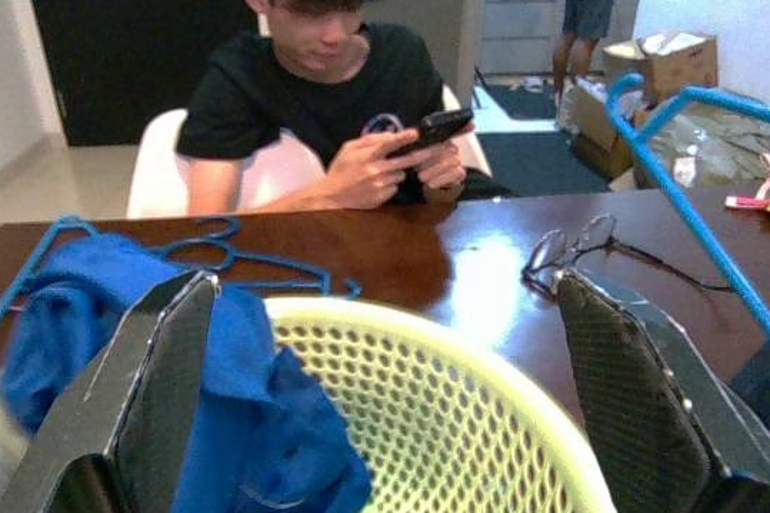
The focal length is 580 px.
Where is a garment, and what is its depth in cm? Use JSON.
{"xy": [246, 97], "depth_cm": 85.0}
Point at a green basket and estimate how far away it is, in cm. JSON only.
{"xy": [487, 475], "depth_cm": 29.8}
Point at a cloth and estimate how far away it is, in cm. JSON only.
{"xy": [272, 462], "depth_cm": 31.5}
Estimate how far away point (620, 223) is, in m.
0.632
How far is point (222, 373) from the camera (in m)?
0.276
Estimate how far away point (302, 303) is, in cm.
37.9
